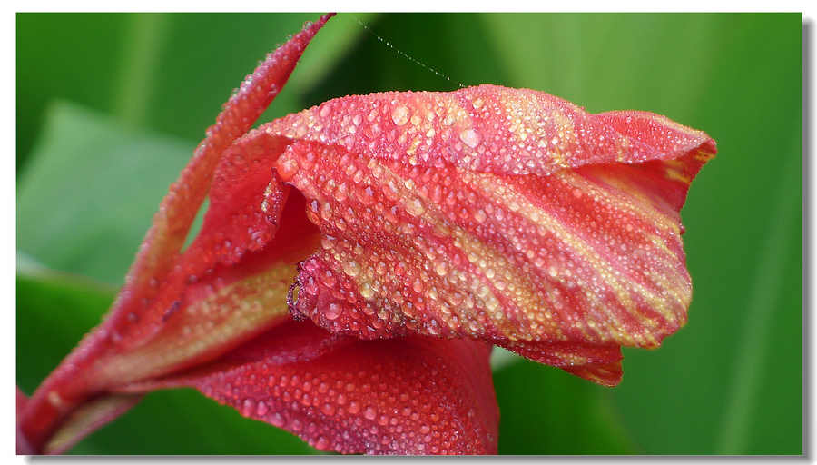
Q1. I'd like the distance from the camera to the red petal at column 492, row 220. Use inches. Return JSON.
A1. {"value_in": 4.0}

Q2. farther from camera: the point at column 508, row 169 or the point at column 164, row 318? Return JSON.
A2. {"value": "point at column 164, row 318"}

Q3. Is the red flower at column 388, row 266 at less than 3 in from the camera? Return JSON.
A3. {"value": false}

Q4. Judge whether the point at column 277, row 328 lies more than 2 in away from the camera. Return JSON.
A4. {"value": true}

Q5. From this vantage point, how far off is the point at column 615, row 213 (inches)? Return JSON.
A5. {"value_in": 4.1}

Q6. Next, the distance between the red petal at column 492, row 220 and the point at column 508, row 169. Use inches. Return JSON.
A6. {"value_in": 0.2}

